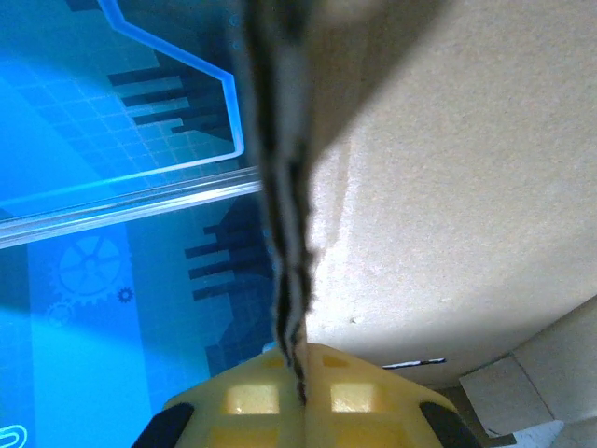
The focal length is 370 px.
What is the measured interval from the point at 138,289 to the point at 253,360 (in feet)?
2.278

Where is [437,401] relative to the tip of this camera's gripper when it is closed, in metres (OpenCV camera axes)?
(0.022, -0.004, -0.030)

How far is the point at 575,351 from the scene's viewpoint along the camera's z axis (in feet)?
0.698

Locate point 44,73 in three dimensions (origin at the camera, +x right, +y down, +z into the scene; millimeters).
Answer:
(-301, -182, 425)

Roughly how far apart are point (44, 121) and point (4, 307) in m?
0.396

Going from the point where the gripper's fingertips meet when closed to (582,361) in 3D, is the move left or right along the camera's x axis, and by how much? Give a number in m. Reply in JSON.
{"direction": "right", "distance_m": 0.161}

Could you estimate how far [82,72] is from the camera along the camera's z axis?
43.7cm

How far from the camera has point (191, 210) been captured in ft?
2.484

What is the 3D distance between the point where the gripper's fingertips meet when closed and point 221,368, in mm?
631

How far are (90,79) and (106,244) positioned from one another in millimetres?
369

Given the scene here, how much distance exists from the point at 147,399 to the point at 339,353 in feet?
2.235

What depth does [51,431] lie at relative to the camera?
0.614 metres

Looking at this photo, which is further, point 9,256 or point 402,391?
point 9,256

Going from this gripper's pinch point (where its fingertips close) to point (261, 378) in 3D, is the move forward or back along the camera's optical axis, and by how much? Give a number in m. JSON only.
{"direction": "back", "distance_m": 0.021}

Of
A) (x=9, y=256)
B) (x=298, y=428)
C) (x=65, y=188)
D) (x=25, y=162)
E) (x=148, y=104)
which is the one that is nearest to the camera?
(x=298, y=428)

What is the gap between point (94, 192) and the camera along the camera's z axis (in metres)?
0.687

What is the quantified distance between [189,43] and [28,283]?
563 mm

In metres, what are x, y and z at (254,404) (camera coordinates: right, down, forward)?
(-0.009, 0.035, 0.072)

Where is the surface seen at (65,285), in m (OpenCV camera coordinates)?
(-0.448, 0.110, 0.692)

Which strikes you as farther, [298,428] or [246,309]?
[246,309]

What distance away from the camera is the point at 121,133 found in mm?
555

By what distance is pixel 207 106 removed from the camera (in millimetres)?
551

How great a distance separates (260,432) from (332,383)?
0.018 meters

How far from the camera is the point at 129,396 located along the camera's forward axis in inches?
25.19

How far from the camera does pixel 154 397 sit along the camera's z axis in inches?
25.30

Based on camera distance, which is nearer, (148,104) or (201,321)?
(148,104)

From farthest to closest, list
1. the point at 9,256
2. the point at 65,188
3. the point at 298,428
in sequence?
1. the point at 9,256
2. the point at 65,188
3. the point at 298,428
